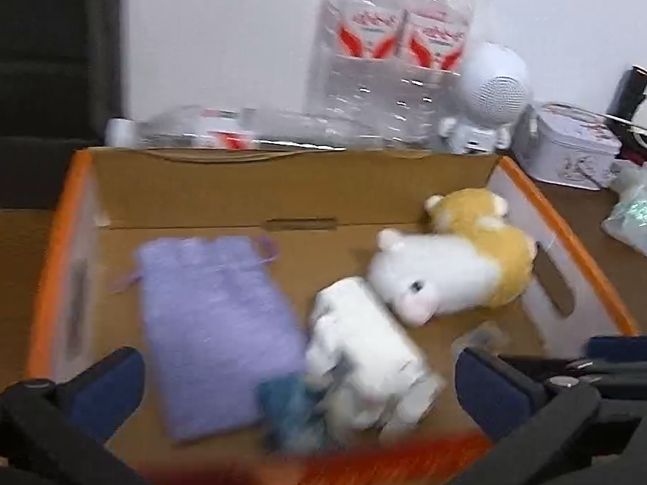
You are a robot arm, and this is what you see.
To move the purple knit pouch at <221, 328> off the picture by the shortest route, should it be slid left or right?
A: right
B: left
B: left
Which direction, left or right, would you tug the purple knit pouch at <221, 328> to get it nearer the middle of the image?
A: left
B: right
B: right
